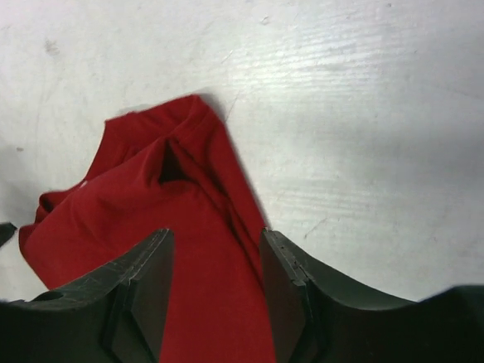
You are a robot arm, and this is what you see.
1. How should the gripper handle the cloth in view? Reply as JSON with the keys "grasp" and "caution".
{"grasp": "pinch a raised fold between the two fingers", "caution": "lift slowly so the fabric does not slip or snag"}
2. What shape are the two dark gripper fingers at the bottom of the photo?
Tapered, narrowing towards the tips
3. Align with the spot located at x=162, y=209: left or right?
Left.
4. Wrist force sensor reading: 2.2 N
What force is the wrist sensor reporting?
2.2 N
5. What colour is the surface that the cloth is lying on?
Light grey
